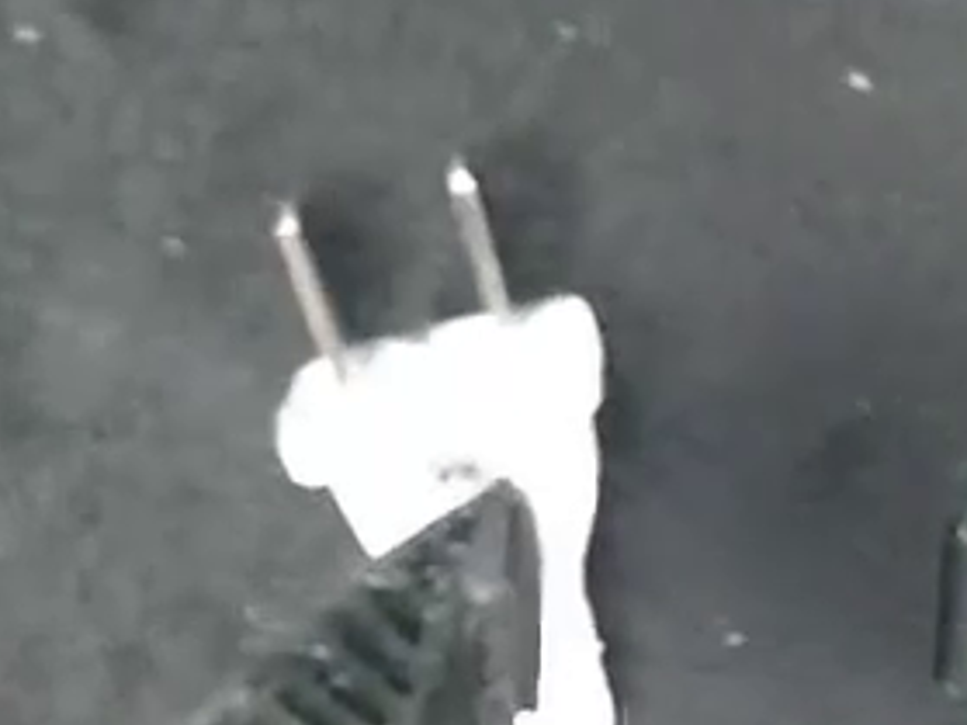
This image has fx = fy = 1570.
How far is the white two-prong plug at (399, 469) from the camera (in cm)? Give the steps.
True size ~ 2.4 cm
Endpoints: (290, 474), (598, 462)
Size in pixels = sqrt((598 - 290)**2 + (474 - 462)**2) = 308 px
Distance = focal length * true size / size in pixels = 1570 * 2.4 / 308 = 12.2 cm
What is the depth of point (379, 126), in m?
0.114
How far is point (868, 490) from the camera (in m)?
0.127
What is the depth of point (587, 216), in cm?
11.7
